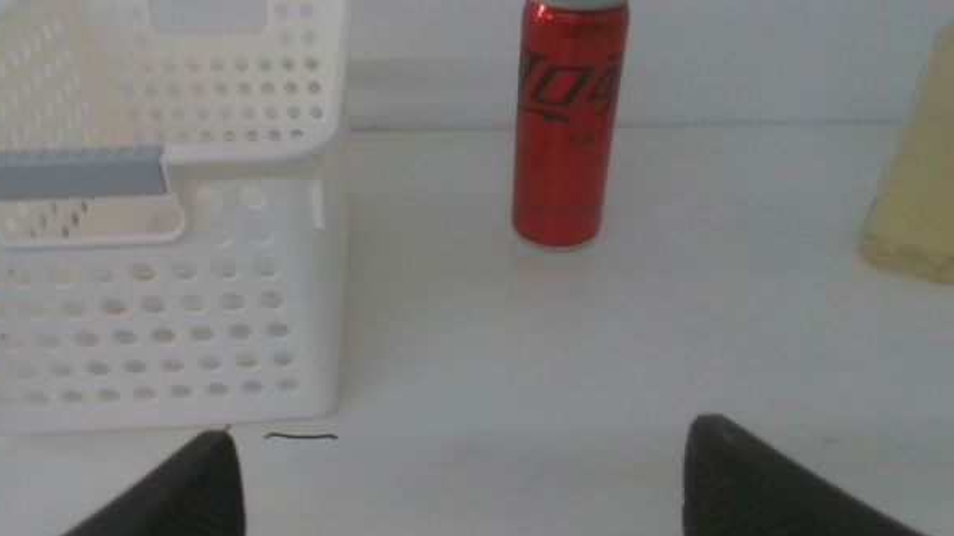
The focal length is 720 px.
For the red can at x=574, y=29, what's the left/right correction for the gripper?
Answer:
Right by 6.2 cm.
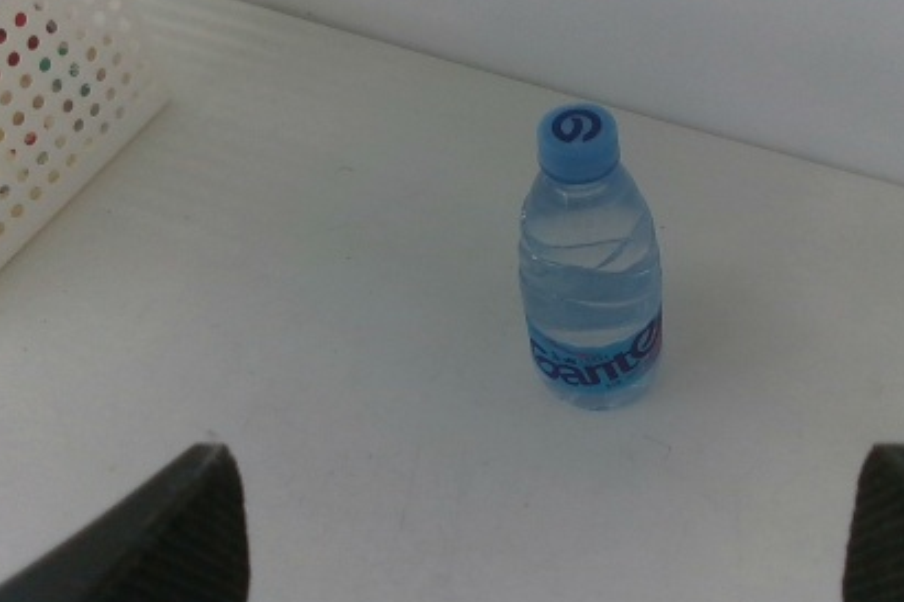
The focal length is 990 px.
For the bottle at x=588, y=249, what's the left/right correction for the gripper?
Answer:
Right by 3.2 cm.
